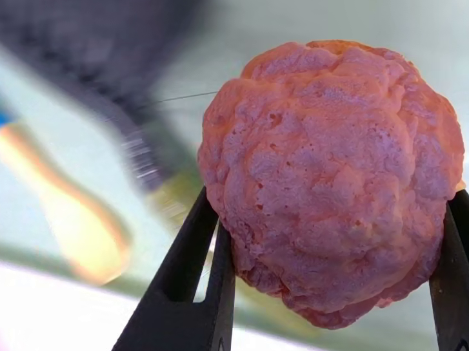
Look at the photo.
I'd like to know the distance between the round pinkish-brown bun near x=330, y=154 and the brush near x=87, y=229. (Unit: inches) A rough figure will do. 8 inches
